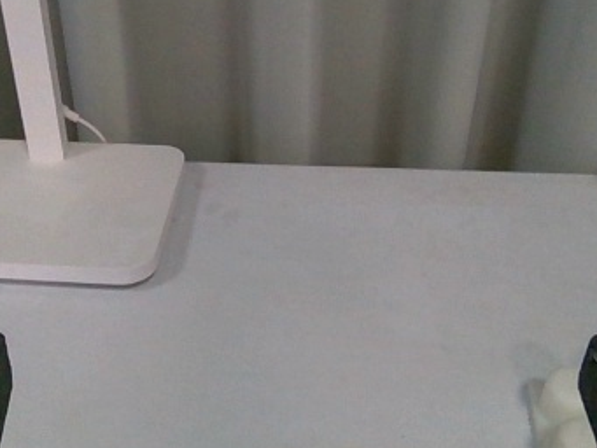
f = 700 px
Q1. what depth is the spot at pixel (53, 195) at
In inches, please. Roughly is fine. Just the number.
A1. 19

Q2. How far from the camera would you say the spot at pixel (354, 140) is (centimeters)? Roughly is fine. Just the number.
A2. 62

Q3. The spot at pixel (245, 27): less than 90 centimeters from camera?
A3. Yep.

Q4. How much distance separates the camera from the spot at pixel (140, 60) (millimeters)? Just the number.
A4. 569

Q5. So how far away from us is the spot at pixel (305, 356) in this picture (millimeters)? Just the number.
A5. 378

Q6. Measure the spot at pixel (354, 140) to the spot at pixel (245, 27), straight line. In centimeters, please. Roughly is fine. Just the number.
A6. 14

